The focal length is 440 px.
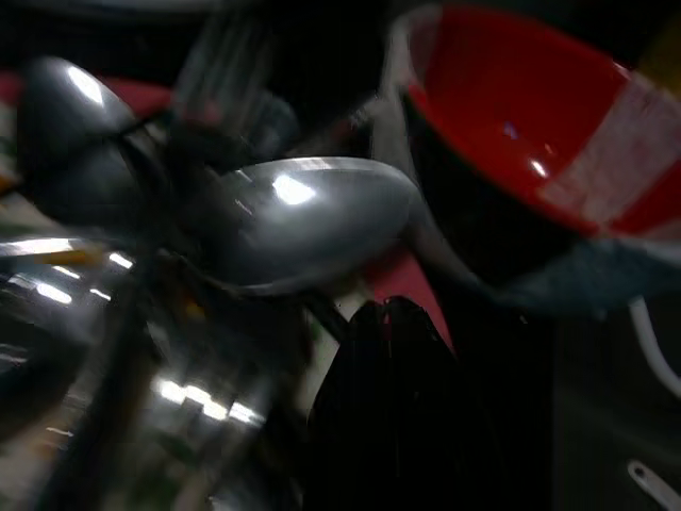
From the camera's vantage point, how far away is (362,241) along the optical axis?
115 millimetres

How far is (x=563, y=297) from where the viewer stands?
13.0 centimetres

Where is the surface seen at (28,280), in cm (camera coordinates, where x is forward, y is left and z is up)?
(9.0, 6.6, -0.6)

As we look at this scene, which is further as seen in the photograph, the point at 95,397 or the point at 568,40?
the point at 568,40

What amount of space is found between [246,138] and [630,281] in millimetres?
126

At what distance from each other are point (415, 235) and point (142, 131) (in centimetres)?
9.6

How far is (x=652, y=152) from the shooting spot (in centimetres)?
17.0

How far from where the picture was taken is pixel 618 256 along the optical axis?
11.0cm

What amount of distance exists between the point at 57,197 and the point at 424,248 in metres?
0.107

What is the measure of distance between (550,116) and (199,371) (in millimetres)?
186

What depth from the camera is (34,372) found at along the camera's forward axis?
82 mm

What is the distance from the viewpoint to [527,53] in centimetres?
18.9

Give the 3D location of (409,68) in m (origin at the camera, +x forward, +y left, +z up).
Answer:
(0.138, -0.021, 0.059)

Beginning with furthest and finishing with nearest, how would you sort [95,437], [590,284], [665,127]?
1. [665,127]
2. [590,284]
3. [95,437]

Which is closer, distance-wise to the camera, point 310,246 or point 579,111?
point 310,246

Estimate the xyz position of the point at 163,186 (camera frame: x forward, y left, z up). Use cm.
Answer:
(11.6, 4.8, 1.8)

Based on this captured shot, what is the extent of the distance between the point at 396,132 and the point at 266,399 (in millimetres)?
86

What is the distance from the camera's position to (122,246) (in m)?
0.100

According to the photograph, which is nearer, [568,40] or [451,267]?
[451,267]

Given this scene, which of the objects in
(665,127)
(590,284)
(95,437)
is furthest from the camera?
(665,127)

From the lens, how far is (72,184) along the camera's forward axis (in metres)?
0.121

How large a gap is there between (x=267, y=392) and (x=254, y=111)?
0.105m

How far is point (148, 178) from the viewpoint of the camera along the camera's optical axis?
121 millimetres
